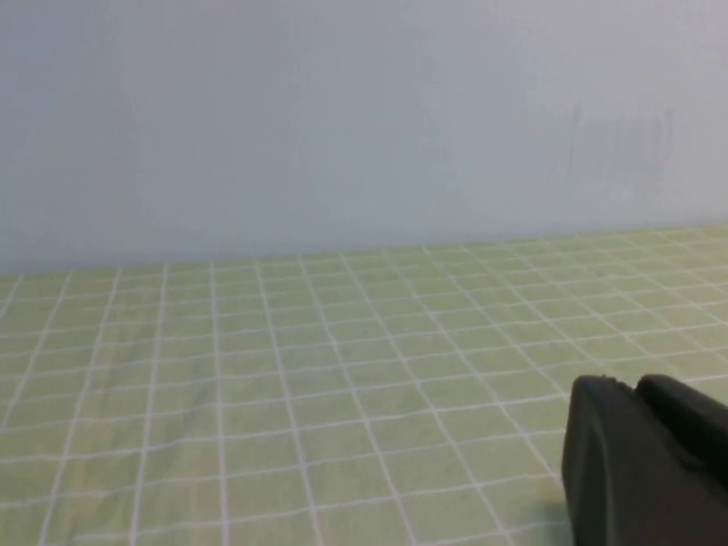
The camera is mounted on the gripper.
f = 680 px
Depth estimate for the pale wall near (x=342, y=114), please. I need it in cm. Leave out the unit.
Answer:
69.8
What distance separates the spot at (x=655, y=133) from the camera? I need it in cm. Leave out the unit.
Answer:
77.4
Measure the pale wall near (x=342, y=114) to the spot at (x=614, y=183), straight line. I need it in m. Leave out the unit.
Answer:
0.326
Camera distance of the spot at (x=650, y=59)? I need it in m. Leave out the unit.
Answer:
0.737
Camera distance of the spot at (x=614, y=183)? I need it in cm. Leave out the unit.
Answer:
78.9
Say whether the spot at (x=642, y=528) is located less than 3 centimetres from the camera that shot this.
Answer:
No.
